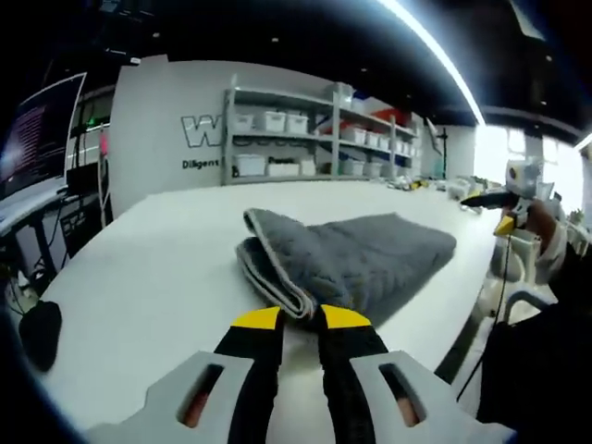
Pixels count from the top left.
> what is distance of the point at [299, 171] to the camera
Reply in plain English.
Around 2.91 meters.
> Depth of the white table at [157, 268] from the viewer? Reply in plain English.
It's roughly 0.21 meters from the lens.
> which is deeper the point at [318, 171] or the point at [170, 311]
Reply in plain English.
My answer is the point at [318, 171].
> Depth to the point at [169, 110], please. Reply in plain English.
Looks like 1.94 meters.
